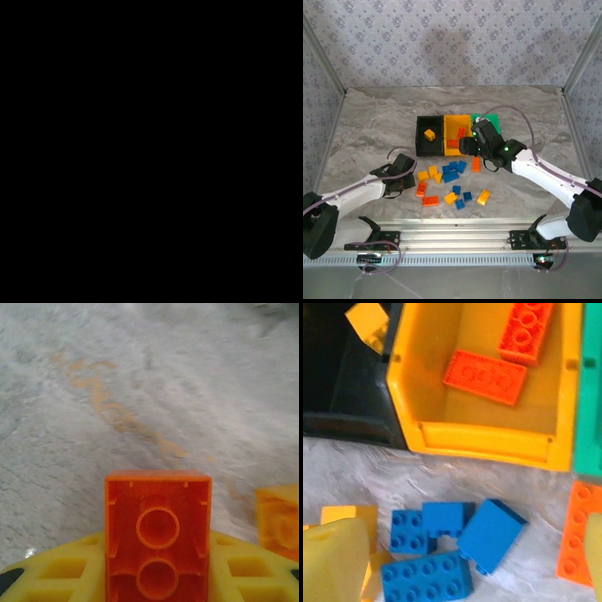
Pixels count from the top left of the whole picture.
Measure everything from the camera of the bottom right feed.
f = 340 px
Robot, how far are your fingertips from the bins located at x=489, y=441?
=> 140 millimeters
